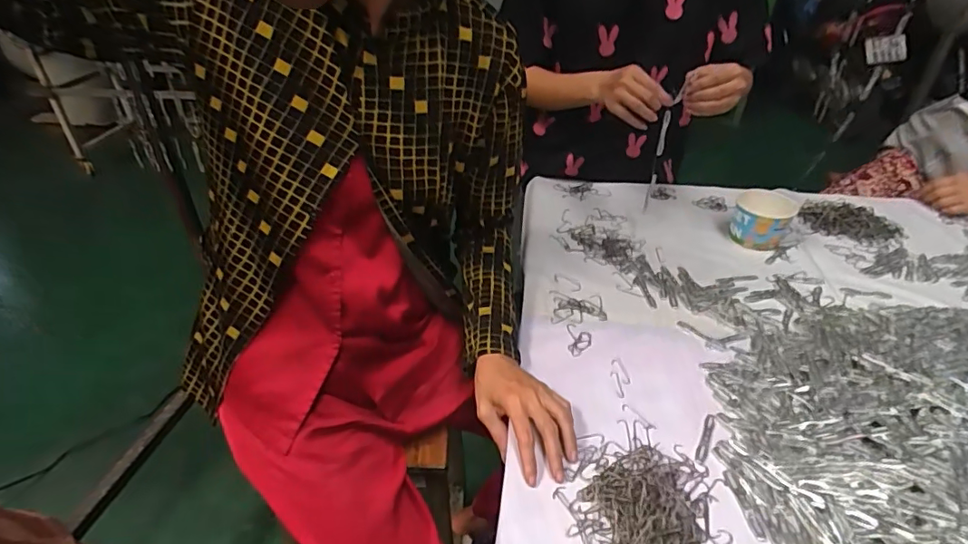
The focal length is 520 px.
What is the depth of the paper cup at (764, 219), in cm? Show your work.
Opposite edges: (731, 215), (796, 215)
Physical size ≈ 10.7 cm
Apparent size = 796 − 731 = 65 px
Distance = focal length × physical size / apparent size = 520 × 10.7 / 65 = 85.6 cm
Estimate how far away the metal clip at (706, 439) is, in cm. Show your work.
Opposite edges: (712, 415), (699, 462)
Physical size ≈ 5.3 cm
Apparent size = √((712 − 699)² + (462 − 415)²) = 49 px
Distance = focal length × physical size / apparent size = 520 × 5.3 / 49 = 56.2 cm
